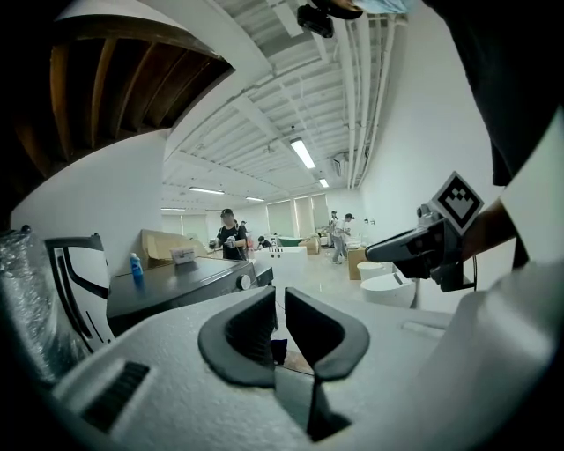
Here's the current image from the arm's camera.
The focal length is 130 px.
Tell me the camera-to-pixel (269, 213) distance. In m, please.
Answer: 5.42 metres
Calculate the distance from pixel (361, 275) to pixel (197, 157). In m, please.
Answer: 4.06 metres
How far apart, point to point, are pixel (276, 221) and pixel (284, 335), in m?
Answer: 4.27 metres
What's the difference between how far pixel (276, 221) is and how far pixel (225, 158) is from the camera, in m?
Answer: 2.60 metres
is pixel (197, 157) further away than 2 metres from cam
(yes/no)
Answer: Yes
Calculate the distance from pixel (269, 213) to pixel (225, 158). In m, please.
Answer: 2.99 metres
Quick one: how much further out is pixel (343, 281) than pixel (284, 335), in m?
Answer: 1.24 metres
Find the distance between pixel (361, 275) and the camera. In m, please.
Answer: 2.11 metres
